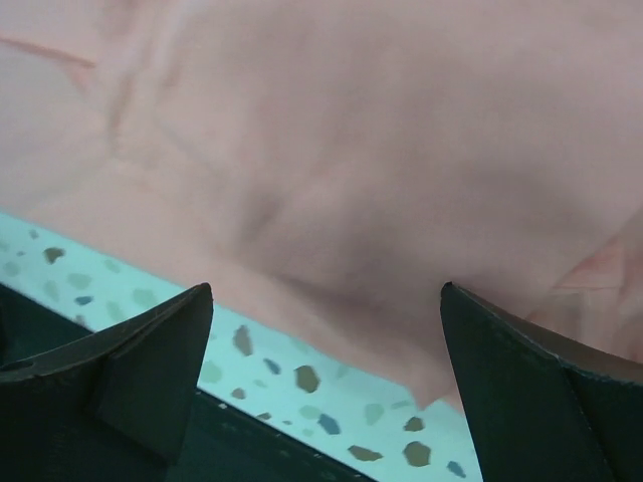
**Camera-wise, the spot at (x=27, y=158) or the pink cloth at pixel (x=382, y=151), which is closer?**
The pink cloth at pixel (x=382, y=151)

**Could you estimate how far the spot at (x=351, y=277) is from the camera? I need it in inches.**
Approx. 6.9 in

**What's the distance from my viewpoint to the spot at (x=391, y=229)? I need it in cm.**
Approx. 16.2 cm

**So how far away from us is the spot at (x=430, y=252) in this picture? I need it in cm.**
Approx. 16.0 cm

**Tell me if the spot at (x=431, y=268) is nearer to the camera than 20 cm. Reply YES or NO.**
YES

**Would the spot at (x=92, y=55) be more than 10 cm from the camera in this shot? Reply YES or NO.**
YES

